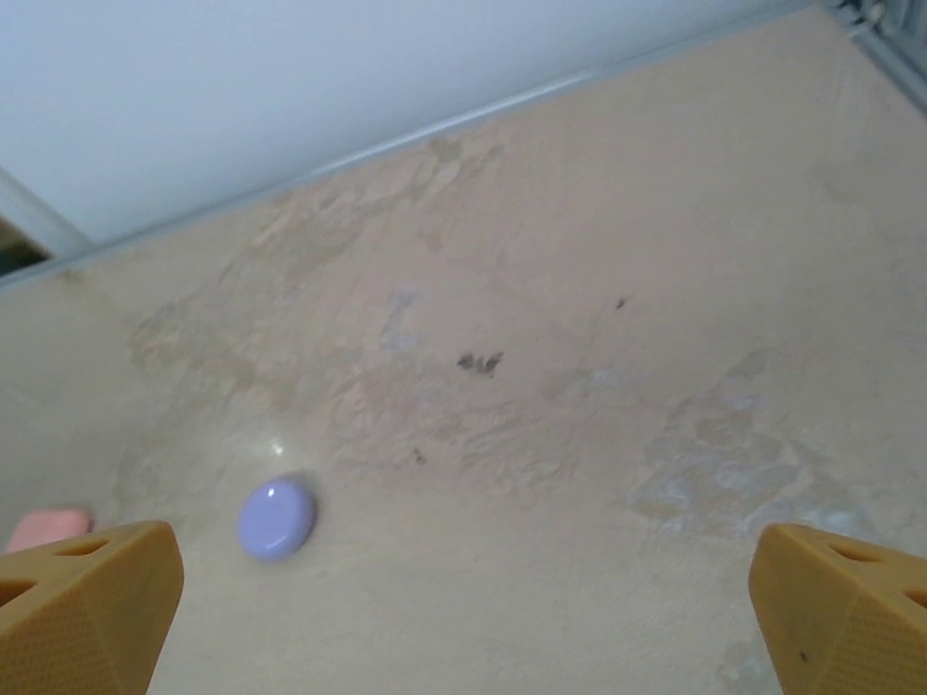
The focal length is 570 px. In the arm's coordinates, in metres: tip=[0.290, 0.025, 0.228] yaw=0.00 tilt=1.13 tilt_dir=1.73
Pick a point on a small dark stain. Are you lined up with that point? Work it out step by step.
Small dark stain: at (484, 365)
Going straight down, the gripper lands at: (619, 687)
Gap right in the picture ~ -0.059 m
Gap up in the picture ~ 0.188 m
Picture right, in the arm's axes = (cos(yaw), sin(yaw)) = (cos(0.00), sin(0.00)) = (1.000, 0.000)
Picture up, in the arm's axes = (-sin(yaw), cos(yaw)) = (0.000, 1.000)
Move = gap right * picture right + gap up * picture up = -0.059 * (1.000, 0.000) + 0.188 * (0.000, 1.000) = (-0.059, 0.188) m
New position = tip + move = (0.290, 0.025) + (-0.059, 0.188) = (0.231, 0.213) m
Distance to move = sqrt((-0.059)**2 + 0.188**2) = 0.197 m
Lined up (within 0.02 m)? 0.197 >= 0.02, so no
